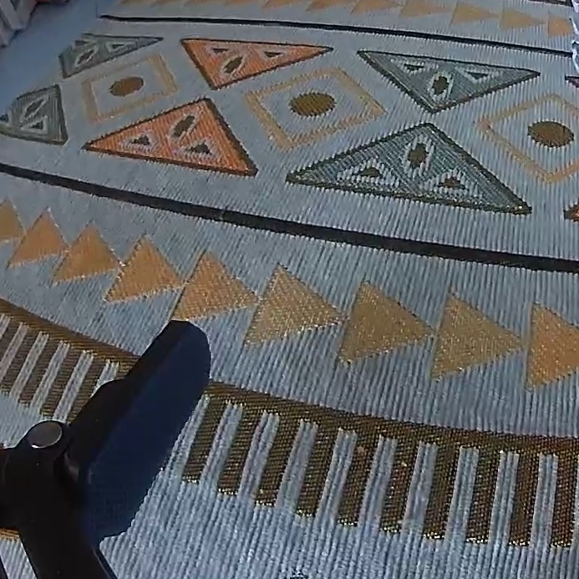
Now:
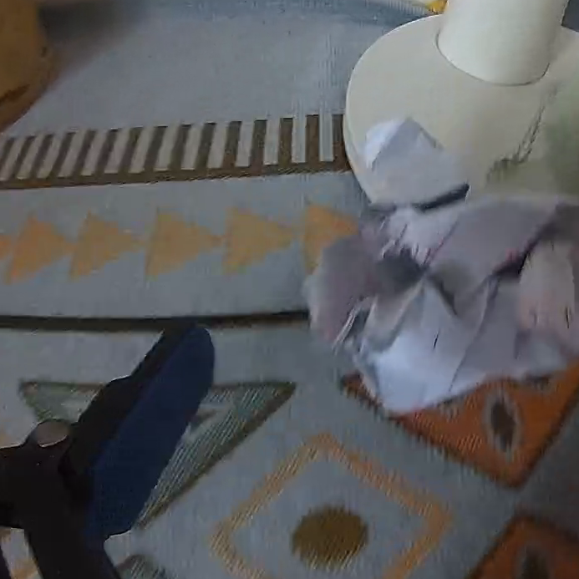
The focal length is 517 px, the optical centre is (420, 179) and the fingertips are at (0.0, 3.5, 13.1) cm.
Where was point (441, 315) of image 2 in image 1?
out of view
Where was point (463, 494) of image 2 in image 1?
out of view
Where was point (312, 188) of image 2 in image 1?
[552, 8]
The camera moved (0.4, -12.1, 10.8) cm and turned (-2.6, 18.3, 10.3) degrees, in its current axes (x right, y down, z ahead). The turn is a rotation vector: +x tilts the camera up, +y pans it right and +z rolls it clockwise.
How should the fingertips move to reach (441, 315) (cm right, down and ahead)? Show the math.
In image 1: out of view, so can't triangulate
Estimated depth: about 10.4 cm
Right of the camera = (x - centre x) * depth / focal length = (441 - 420) * 10.4 / 517 = 0.4 cm
Down from the camera = (y - centre y) * depth / focal length = (315 - 179) * 10.4 / 517 = 2.7 cm
From the fingertips = (right, down, depth) - fingertips = (0.4, 2.7, 10.4) - (0.0, 3.5, 13.1) = (0.4, -0.8, -2.7) cm
Between the fingers? maybe
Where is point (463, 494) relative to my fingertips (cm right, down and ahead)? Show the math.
In image 1: out of view, so can't triangulate
Estimated depth: about 11.7 cm
Right of the camera: about 1.1 cm
Down from the camera: about 8.3 cm
From the fingertips = (right, down, depth) - fingertips = (1.1, 8.3, 11.7) - (0.0, 3.5, 13.1) = (1.1, 4.8, -1.4) cm
Between the fingers? no
